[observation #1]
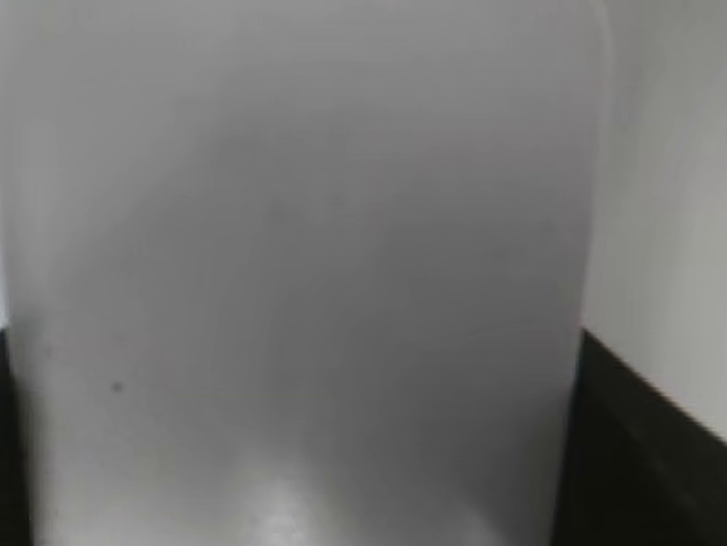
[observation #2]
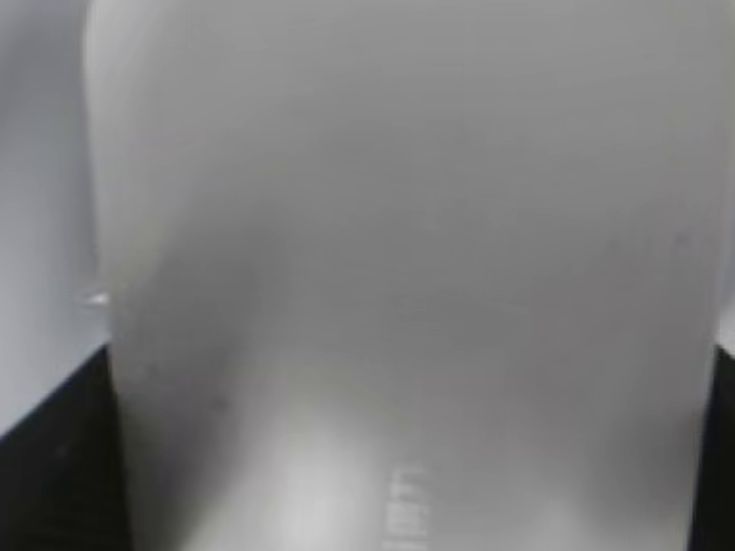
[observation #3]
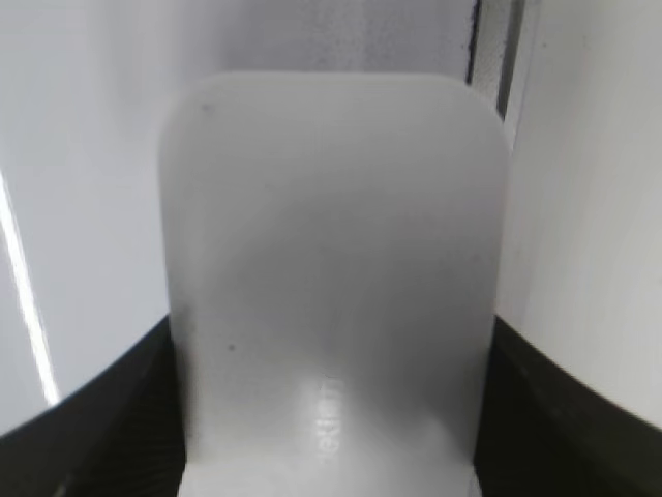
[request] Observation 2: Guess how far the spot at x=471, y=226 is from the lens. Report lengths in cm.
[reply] 8.8
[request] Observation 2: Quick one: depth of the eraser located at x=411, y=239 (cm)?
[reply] 8.9
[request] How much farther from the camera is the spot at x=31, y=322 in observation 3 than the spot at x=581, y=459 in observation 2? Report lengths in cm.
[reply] 11.4
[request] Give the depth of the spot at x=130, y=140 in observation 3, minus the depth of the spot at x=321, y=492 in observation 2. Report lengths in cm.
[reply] 8.4
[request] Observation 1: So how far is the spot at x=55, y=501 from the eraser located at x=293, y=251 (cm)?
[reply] 3.9
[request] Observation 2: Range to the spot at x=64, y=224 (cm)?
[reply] 14.2
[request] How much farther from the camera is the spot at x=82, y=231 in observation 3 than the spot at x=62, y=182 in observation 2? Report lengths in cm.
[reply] 5.6
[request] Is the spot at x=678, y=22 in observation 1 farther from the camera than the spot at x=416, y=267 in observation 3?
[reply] yes
